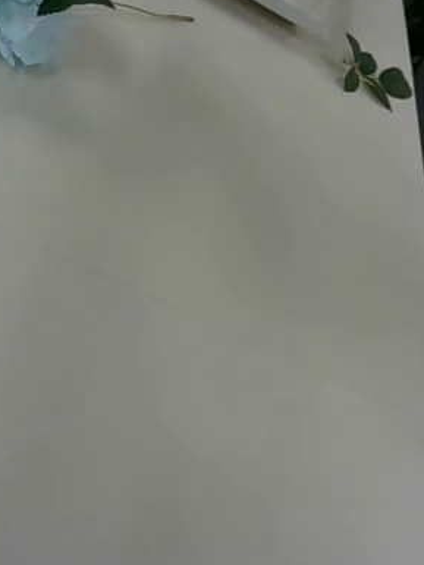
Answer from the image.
dist pixel (244, 559) to pixel (112, 308) (inches)? Roughly is fine.
Answer: 7
Tell which is farther away: pixel (235, 181) or pixel (77, 430).
Answer: pixel (235, 181)
i need the depth for pixel (112, 308)
In inches, please. Roughly is fine.
Answer: 16
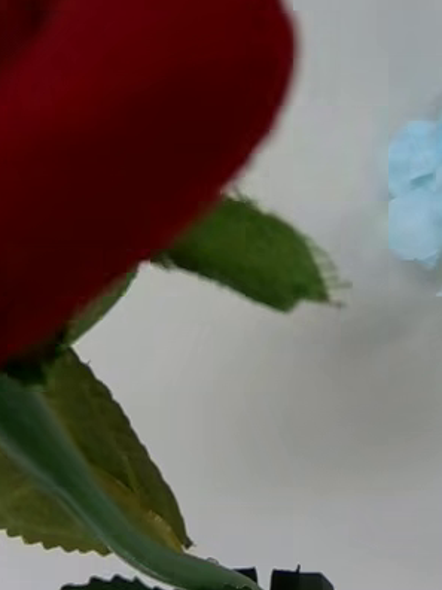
dist pixel (427, 554) to pixel (402, 330) (inches)? Roughly is fine.
Answer: 5
i need the depth for pixel (136, 405)
In inches, please. Roughly is fine.
Answer: 12
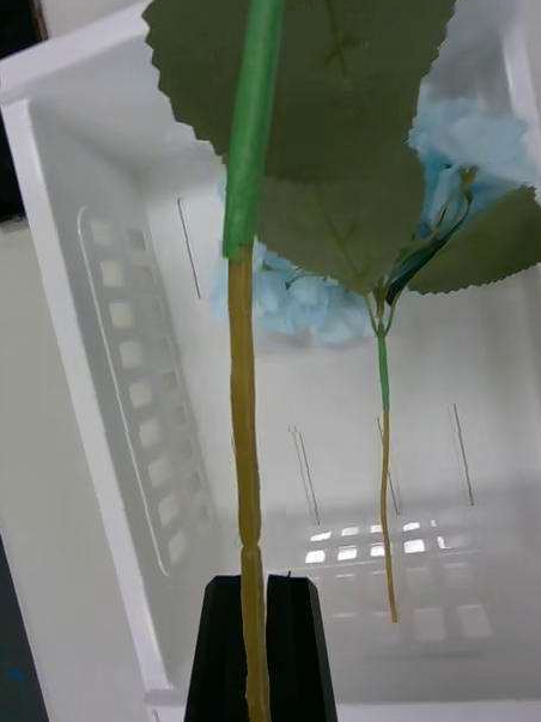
dist pixel (469, 265) to pixel (129, 527) (inches)? Roughly is fine.
Answer: 10
i need the depth for pixel (469, 265)
In inches, please. Roughly is fine.
Answer: 11
